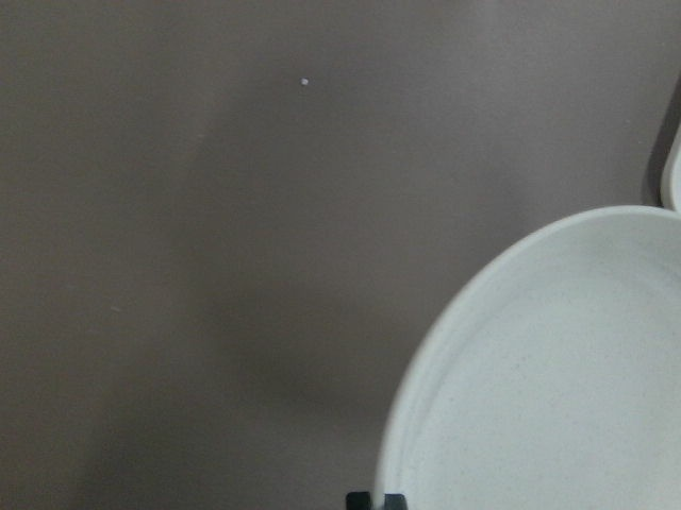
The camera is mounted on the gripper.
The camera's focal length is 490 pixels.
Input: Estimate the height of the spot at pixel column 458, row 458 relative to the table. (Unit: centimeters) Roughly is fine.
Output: 11
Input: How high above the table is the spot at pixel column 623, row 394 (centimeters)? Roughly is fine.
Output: 11
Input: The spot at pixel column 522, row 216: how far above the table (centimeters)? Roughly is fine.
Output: 0
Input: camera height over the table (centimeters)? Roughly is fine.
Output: 26
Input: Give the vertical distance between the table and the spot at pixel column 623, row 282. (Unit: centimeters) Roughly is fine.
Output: 11
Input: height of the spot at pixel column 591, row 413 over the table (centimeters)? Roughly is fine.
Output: 11
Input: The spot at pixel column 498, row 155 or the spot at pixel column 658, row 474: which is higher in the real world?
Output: spot at pixel column 658, row 474
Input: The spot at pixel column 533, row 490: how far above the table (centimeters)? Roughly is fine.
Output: 11
